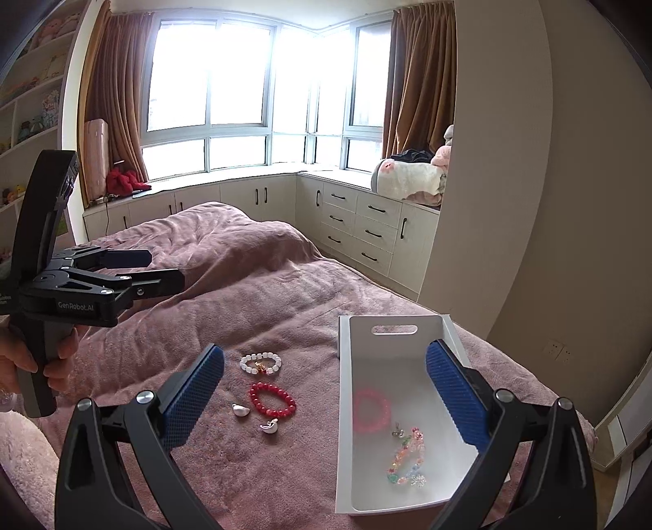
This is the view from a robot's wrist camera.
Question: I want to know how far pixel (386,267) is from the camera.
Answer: roughly 163.0 cm

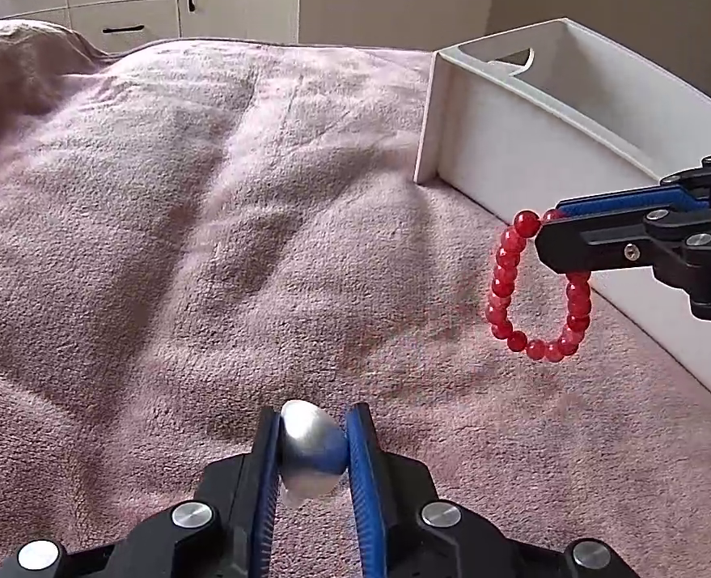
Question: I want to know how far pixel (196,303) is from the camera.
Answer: roughly 24.6 cm

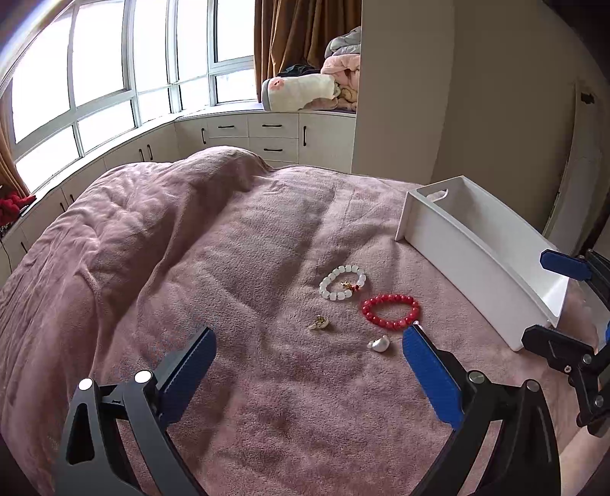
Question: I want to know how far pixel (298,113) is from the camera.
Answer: roughly 118.1 cm

